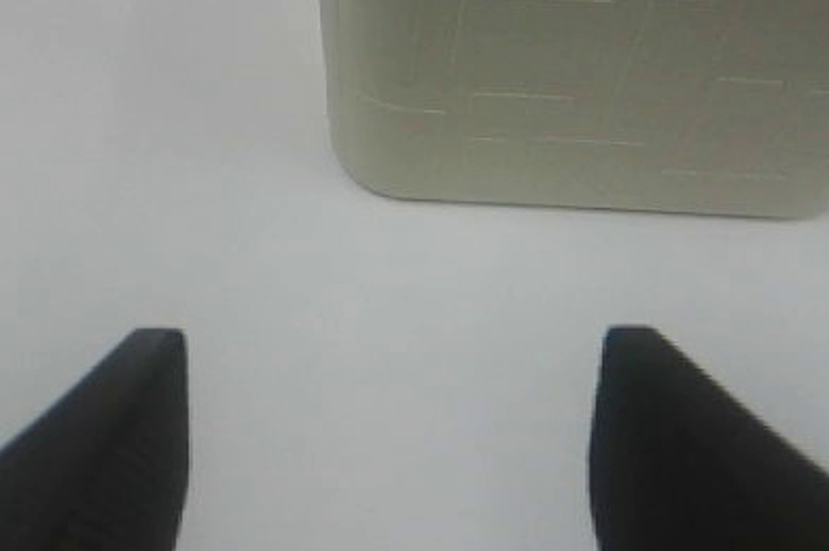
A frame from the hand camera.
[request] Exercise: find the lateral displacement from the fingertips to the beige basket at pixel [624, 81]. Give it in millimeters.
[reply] 83 millimeters right.
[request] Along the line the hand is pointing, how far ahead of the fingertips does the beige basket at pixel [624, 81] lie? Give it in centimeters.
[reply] About 23.5 centimeters.
